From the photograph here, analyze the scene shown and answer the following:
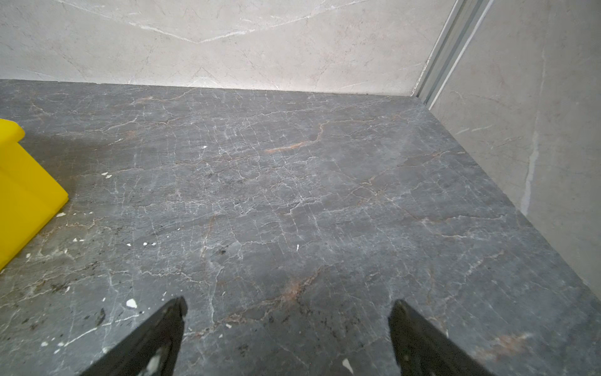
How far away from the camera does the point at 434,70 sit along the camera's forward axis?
1.269 ft

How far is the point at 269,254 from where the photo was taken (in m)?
0.19

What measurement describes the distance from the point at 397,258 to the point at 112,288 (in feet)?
0.78

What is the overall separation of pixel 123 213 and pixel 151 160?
72 millimetres

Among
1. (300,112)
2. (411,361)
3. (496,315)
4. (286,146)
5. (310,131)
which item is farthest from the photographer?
(300,112)

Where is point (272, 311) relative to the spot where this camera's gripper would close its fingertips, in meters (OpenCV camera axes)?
(-0.011, 0.037, 0.065)

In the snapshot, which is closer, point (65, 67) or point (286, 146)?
point (286, 146)

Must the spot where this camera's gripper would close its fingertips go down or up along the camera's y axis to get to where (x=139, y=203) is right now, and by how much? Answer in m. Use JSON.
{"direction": "up", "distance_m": 0.035}

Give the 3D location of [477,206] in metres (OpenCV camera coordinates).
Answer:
(0.215, 0.021, 0.239)

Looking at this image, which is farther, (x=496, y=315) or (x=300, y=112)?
(x=300, y=112)

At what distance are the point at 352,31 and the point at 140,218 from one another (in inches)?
15.62

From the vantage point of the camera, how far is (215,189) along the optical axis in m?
0.23

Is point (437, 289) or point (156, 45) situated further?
point (156, 45)

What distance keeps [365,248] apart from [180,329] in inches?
6.25

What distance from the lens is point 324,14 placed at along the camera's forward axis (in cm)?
33.3

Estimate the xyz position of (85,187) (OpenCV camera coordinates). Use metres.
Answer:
(-0.212, -0.001, 0.219)

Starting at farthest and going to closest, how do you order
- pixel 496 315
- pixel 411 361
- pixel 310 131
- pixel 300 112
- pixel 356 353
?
pixel 300 112
pixel 310 131
pixel 496 315
pixel 356 353
pixel 411 361

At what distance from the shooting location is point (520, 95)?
0.932ft

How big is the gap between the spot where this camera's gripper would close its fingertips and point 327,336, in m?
0.08

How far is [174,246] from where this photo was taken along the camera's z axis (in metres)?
0.18

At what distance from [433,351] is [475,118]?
405 millimetres

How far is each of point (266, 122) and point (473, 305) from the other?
30.1 centimetres

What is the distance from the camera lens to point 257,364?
0.14 metres

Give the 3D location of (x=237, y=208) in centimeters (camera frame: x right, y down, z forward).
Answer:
(-5.3, 2.0, 21.6)

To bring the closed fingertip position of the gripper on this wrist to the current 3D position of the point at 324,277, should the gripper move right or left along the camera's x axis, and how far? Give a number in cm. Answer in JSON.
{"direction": "right", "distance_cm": 3.1}

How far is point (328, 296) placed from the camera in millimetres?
168

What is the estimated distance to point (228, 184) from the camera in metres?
0.24
